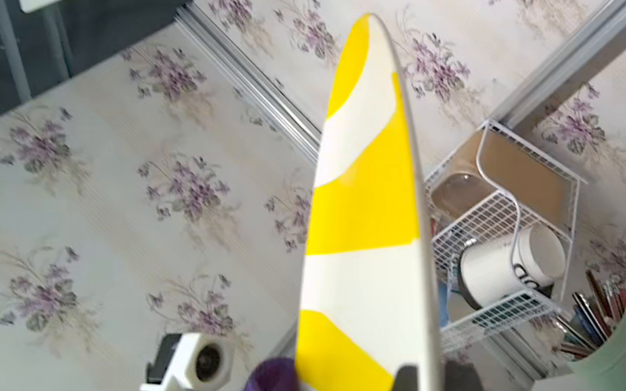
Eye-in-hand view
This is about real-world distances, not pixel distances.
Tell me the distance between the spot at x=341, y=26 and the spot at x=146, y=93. The distance is about 15.0 in.
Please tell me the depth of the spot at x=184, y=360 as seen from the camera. 15.0 in from the camera.
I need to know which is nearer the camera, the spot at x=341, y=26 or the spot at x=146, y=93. The spot at x=341, y=26 is closest.
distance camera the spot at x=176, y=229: It's roughly 35.5 in from the lens.
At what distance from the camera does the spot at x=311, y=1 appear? The spot at x=311, y=1 sits about 31.2 in away.
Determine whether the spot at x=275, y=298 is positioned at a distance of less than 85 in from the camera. Yes.
